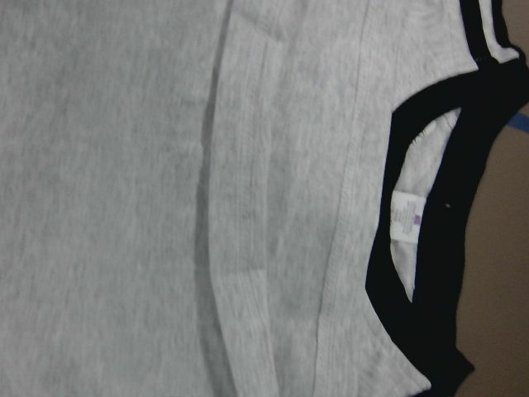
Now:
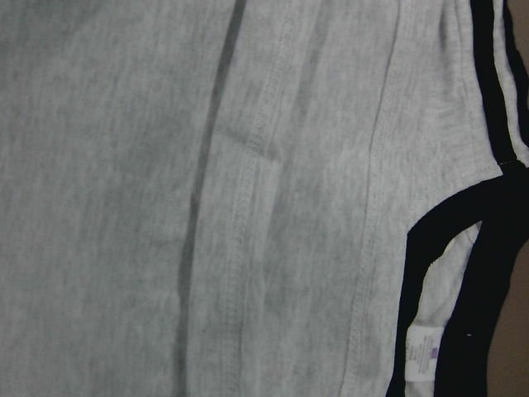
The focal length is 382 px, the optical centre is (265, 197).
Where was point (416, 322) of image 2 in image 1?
[400, 190]
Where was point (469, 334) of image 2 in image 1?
[448, 205]
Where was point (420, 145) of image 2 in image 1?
[404, 39]
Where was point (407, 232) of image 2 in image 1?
[392, 112]
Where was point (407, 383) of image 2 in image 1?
[393, 241]
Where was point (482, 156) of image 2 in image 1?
[460, 53]
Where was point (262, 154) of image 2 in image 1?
[270, 34]
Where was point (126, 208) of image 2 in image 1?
[163, 71]
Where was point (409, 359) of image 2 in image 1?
[394, 220]
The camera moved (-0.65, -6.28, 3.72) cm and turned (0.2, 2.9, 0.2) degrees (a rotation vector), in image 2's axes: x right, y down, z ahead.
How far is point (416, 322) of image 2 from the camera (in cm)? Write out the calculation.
Match in image 1: (400, 190)
Lens distortion: small
Corrected for the turn = (400, 190) rotated by (-0.2, -2.9, -0.2) degrees = (379, 191)
Disparity in y = 191 - 322 = -131 px
Pixels from centre = 191 - 197 = -6 px
Depth = (focal length × move down - pixels from centre × move ahead) / disparity = (382 × (-6.28) - (-6) × 3.72) / (-131) = (-2398.96 - (-22.32)) / (-131) = -2376.64 / (-131) = 18.1 cm
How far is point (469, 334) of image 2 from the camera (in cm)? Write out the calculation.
Match in image 1: (448, 205)
Lens distortion: small
Corrected for the turn = (448, 205) rotated by (-0.2, -2.9, -0.2) degrees = (425, 206)
Disparity in y = 206 - 334 = -128 px
Pixels from centre = 206 - 197 = 9 px
Depth = (focal length × move down - pixels from centre × move ahead) / disparity = (382 × (-6.28) - 9 × 3.72) / (-128) = (-2398.96 - 33.48) / (-128) = -2432.44 / (-128) = 19.0 cm
